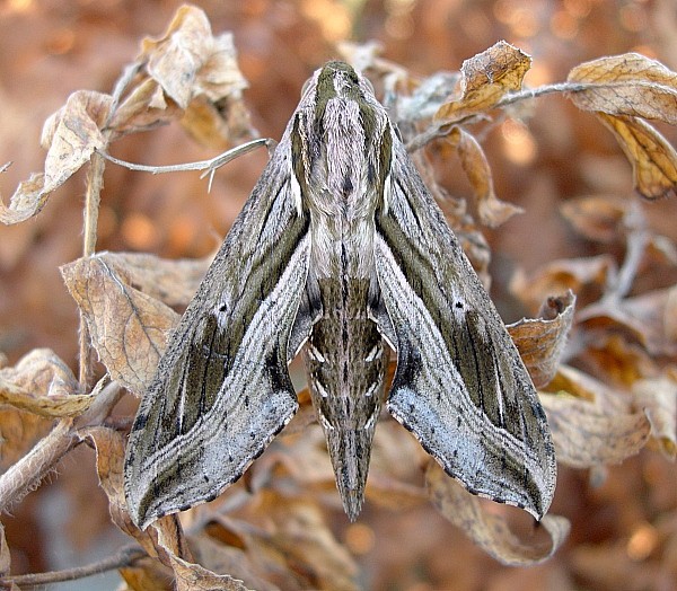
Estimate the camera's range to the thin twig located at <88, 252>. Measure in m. 0.111 meters
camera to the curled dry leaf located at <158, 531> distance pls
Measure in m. 0.105 meters
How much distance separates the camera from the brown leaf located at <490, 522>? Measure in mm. 121 millimeters
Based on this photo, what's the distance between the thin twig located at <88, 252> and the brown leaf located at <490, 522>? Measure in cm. 4.6 centimeters
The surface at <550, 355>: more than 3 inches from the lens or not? yep
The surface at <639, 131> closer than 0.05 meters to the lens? nope
